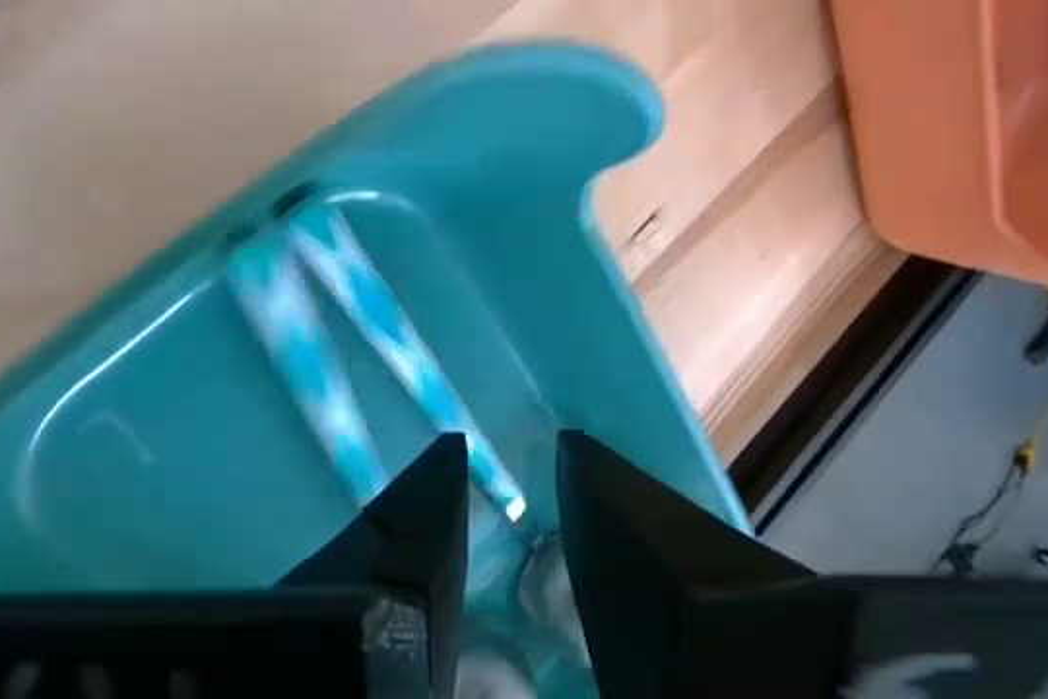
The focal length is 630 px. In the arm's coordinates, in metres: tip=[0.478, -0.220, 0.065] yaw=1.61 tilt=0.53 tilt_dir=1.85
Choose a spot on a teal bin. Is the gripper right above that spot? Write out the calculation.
Teal bin: at (127, 472)
Going straight down, the gripper lands at: (378, 374)
Offset right in the picture ≈ -0.059 m
Offset up in the picture ≈ -0.019 m
Picture right, in the arm's axes = (cos(yaw), sin(yaw)) = (cos(1.61), sin(1.61)) = (-0.039, 0.999)
Picture up, in the arm's axes = (-sin(yaw), cos(yaw)) = (-0.999, -0.039)
Move = offset right × picture right + offset up × picture up = -0.059 × (-0.039, 0.999) + (-0.019) × (-0.999, -0.039) = (0.021, -0.058) m
Target = tip + move = (0.478, -0.220) + (0.021, -0.058) = (0.499, -0.278) m
Length of the move = √(0.021² + (-0.058)²) = 0.062 m
Lined up (within 0.02 m)? 0.062 ≥ 0.02, so no
